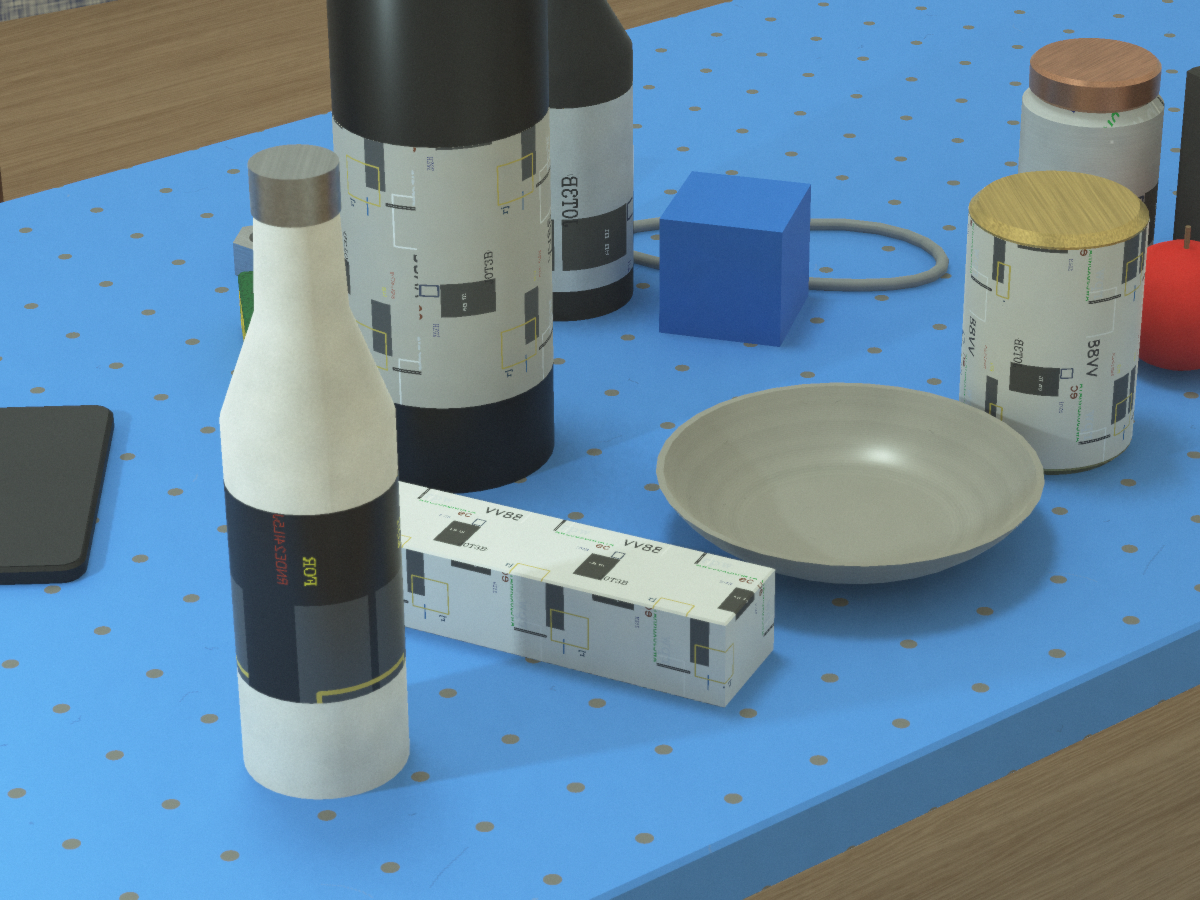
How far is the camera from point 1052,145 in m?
1.438

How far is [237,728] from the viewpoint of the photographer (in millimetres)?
1174

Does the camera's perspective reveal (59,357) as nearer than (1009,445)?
No

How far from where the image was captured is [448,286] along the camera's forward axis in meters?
1.287

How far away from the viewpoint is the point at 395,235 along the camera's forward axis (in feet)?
4.200

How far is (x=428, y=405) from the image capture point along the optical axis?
131.3cm

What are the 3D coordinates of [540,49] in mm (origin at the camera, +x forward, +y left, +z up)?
(1270, 24, 159)

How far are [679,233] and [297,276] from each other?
410 mm

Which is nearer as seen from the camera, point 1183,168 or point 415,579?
point 415,579

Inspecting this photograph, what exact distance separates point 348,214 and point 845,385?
22.4 centimetres

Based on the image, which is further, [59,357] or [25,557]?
[59,357]

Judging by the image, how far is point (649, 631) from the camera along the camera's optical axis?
3.883 feet

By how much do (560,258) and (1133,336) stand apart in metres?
0.278

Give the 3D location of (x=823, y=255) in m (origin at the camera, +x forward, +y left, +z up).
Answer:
(1.540, -0.107, 0.093)

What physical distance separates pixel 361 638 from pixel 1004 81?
0.748 metres

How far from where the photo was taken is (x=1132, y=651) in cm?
121.7

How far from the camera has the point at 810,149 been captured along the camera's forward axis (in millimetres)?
1656
